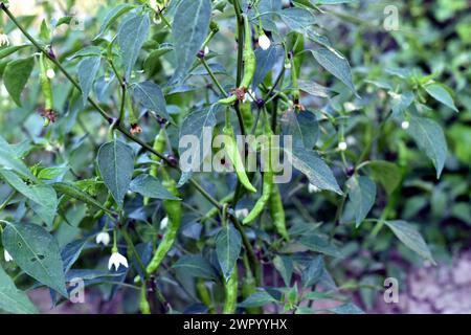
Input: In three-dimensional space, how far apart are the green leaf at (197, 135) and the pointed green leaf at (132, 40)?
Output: Approximately 3.4 inches.
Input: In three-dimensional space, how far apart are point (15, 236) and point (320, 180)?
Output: Approximately 9.1 inches.
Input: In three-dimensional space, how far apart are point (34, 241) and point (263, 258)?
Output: Approximately 9.7 inches.
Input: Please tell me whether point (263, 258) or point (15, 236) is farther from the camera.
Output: Point (263, 258).
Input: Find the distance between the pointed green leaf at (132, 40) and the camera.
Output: Approximately 26.4 inches.
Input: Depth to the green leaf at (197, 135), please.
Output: Approximately 27.6 inches.
